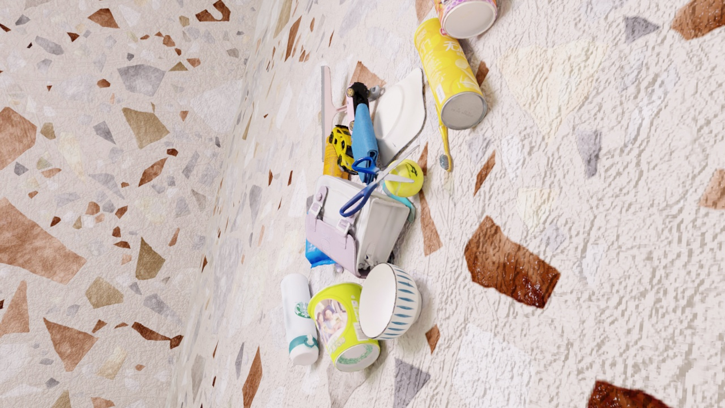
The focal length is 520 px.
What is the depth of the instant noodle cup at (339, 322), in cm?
89.1
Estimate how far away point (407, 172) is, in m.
0.838
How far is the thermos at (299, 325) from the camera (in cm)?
114.8
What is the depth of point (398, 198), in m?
0.953
